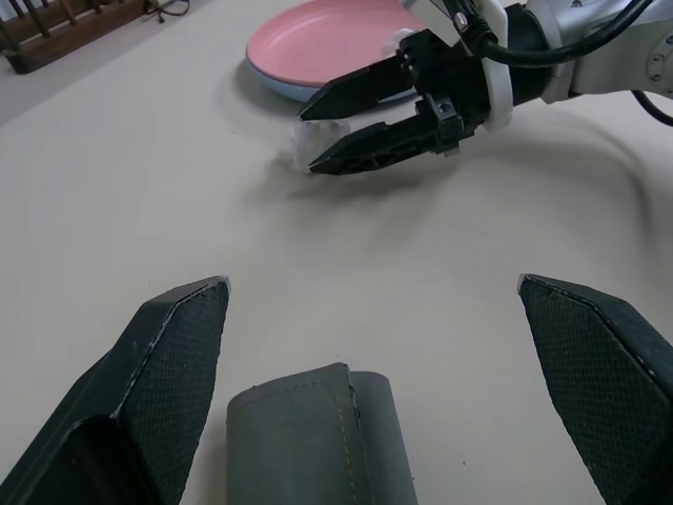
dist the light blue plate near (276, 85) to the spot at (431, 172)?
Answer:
approximately 15.1 centimetres
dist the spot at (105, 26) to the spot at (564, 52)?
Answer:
approximately 56.8 centimetres
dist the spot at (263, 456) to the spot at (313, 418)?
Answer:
approximately 2.1 centimetres
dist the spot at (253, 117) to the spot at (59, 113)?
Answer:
approximately 20.2 centimetres
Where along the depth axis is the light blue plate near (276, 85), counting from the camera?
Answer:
approximately 33.6 centimetres
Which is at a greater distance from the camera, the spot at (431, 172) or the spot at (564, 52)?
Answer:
the spot at (431, 172)
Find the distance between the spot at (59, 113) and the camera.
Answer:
approximately 39.1 centimetres
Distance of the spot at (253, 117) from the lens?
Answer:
approximately 34.5 centimetres
